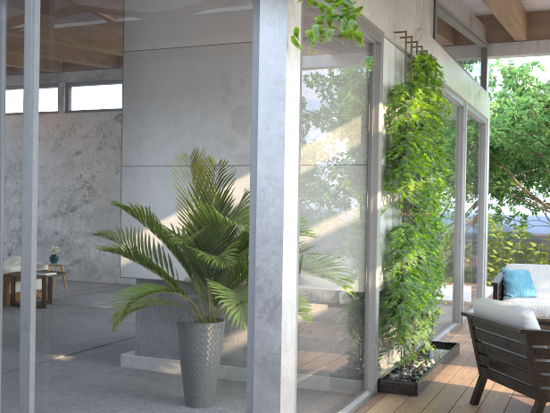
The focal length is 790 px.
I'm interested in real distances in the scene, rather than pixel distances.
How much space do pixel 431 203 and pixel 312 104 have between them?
235cm

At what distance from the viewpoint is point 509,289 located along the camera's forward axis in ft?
29.2

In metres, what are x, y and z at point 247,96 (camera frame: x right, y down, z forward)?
(-0.15, -0.59, 4.20)

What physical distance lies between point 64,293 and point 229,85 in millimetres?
1590

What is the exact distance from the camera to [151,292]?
4.42 meters

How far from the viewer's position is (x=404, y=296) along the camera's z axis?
6.00 meters

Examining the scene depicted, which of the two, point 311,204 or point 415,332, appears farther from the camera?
point 415,332

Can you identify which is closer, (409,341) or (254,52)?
(254,52)

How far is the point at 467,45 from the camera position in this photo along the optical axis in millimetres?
9928

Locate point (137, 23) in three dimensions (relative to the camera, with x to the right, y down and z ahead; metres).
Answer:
(-0.78, -1.04, 4.46)

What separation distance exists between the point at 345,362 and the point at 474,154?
19.7 ft

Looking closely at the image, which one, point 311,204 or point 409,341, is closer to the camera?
point 311,204

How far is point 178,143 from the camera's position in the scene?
436 cm

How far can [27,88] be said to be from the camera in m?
4.64

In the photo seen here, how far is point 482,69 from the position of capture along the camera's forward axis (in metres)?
11.2

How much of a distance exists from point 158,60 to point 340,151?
136cm

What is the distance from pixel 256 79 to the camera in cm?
418

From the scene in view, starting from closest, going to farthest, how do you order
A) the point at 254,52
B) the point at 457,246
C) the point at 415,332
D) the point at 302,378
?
the point at 254,52, the point at 302,378, the point at 415,332, the point at 457,246

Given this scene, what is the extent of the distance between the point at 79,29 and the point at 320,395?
261 centimetres

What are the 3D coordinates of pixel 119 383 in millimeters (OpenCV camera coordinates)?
(-893, 1016, 4492)

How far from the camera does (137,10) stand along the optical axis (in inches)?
176

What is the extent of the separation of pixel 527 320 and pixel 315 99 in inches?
74.7

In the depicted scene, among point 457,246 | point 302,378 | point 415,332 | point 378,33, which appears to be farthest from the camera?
point 457,246
